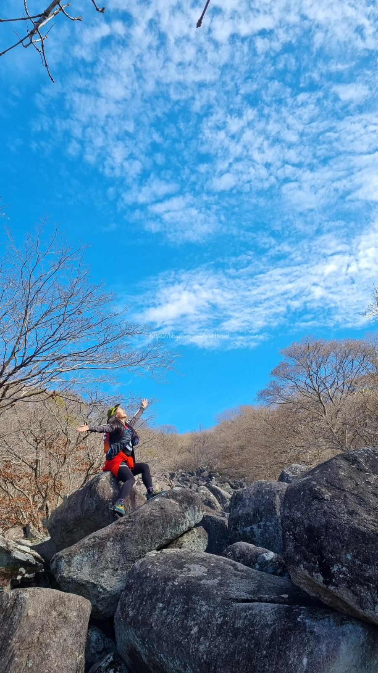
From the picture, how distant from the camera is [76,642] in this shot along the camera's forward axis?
435 centimetres

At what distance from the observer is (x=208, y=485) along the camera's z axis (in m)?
23.0

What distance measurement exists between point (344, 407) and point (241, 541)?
15.9 m

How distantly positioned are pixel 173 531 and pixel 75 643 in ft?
5.44

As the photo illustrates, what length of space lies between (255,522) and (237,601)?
270 centimetres

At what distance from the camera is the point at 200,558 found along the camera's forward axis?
16.0 feet

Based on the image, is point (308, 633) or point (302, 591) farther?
point (302, 591)

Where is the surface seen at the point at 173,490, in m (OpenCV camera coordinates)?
(-0.21, 2.14, 6.17)

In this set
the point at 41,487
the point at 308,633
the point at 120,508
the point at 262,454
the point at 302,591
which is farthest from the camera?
the point at 262,454

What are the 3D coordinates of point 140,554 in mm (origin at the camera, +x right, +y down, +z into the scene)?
(-585, 2624, 5344)

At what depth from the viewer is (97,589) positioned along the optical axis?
5.14 metres

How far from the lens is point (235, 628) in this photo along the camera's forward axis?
3.55m

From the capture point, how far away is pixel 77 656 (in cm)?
432

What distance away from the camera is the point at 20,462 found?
42.5 ft

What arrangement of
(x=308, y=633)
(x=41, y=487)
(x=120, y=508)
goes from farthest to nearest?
(x=41, y=487), (x=120, y=508), (x=308, y=633)

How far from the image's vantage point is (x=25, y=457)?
12219mm

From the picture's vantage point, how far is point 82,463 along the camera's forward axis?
1421 centimetres

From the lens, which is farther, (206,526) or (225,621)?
(206,526)

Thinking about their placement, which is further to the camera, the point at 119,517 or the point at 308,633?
the point at 119,517

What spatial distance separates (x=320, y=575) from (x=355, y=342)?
32467 millimetres

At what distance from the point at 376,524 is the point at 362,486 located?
45 cm

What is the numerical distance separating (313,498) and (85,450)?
1201 cm

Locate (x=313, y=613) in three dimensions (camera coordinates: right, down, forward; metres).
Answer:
(0.95, 2.12, 3.40)
